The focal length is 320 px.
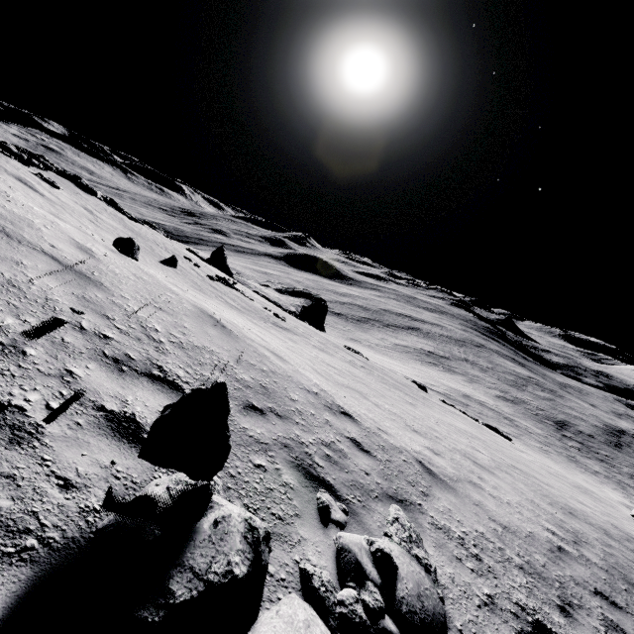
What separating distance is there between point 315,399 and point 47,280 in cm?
479

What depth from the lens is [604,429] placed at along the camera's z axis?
166 ft

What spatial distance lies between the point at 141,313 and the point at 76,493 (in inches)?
131

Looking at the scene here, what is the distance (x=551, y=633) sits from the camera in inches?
171

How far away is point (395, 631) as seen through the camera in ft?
9.44

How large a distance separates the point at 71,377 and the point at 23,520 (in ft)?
4.58

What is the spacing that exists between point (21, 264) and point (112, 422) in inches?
102

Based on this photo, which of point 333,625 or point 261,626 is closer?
point 261,626

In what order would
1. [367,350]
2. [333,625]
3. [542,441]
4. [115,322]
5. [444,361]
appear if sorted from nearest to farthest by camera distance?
[333,625], [115,322], [542,441], [367,350], [444,361]

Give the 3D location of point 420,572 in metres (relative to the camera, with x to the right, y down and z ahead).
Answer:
(1.22, 3.02, 3.75)

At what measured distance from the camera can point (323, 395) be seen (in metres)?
7.10

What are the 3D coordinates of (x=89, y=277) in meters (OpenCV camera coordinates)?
(-3.45, -0.59, 4.80)

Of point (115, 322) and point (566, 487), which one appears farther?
point (566, 487)

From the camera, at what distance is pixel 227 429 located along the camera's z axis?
9.67 ft

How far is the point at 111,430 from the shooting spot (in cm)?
277

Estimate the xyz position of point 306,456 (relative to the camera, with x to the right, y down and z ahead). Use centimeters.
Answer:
(-15, 201, 458)

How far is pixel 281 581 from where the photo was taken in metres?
2.70

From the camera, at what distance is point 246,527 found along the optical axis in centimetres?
258

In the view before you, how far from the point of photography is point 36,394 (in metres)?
2.55

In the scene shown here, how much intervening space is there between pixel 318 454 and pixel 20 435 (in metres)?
3.58

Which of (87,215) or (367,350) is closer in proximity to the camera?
(87,215)

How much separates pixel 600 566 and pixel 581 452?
3901cm

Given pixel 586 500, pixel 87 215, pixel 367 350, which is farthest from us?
pixel 367 350
